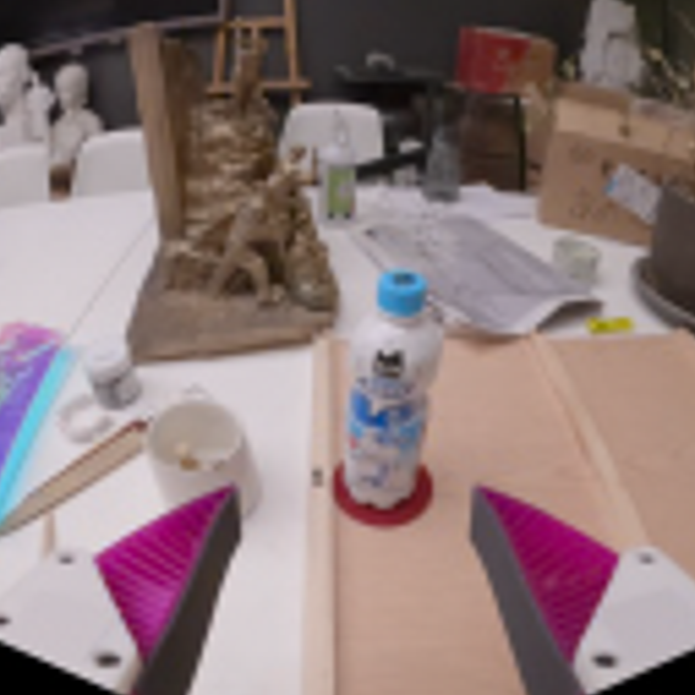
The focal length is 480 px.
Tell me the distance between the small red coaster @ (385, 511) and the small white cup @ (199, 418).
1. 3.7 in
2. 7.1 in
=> 2
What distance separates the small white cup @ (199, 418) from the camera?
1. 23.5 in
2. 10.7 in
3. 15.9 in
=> 3
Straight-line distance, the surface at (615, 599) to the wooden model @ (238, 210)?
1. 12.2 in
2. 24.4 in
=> 2
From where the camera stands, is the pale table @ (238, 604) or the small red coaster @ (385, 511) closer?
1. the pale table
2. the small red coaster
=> 1
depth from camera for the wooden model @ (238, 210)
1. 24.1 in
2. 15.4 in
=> 1
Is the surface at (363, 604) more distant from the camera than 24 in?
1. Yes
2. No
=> 2
